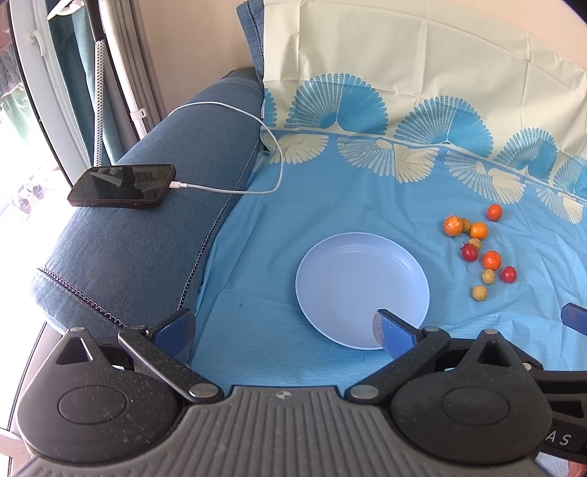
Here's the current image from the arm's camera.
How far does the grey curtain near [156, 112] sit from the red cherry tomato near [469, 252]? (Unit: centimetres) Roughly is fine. Roughly 105 cm
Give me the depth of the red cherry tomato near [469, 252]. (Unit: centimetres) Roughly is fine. Roughly 39 cm
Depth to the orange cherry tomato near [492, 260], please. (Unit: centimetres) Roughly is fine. Roughly 37 cm
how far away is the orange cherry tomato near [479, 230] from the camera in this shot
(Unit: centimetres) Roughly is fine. Roughly 41 cm
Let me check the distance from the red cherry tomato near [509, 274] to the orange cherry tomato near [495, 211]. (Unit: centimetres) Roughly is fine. Roughly 15 cm
